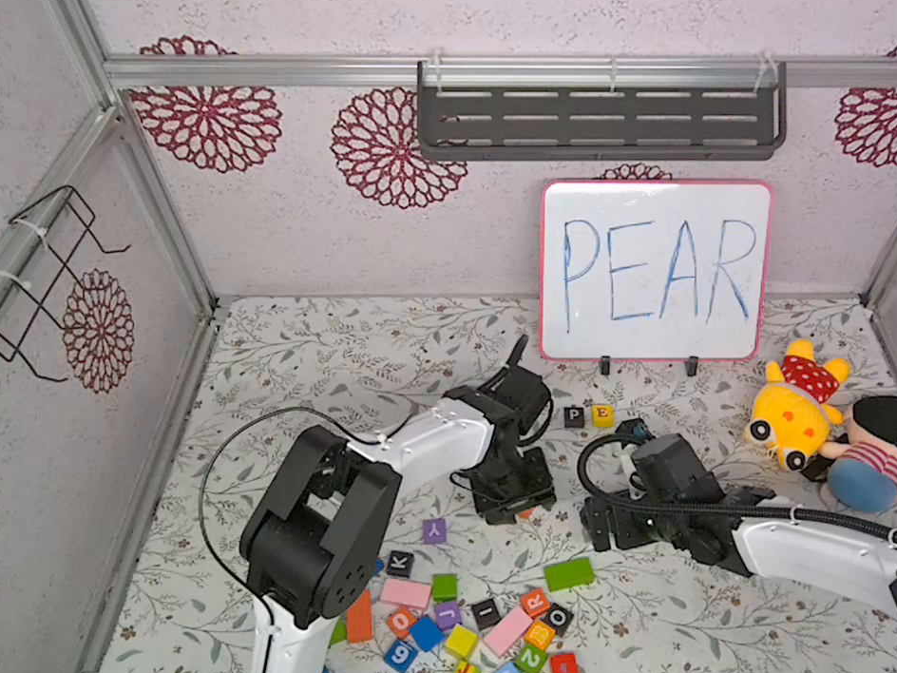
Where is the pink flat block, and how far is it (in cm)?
(411, 592), 89.4 cm
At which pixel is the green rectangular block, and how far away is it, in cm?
(572, 573), 92.2 cm
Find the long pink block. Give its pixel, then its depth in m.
(511, 626), 0.870 m
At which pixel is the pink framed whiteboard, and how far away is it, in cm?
(632, 270), 108.6 cm
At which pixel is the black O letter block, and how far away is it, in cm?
(558, 616), 87.2 cm
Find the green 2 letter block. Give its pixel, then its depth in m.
(530, 660), 0.839 m
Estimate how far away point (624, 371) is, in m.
1.145
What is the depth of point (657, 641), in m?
0.869
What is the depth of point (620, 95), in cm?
96.0
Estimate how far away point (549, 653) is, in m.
0.855
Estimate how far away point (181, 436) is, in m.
1.077
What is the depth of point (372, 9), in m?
0.901
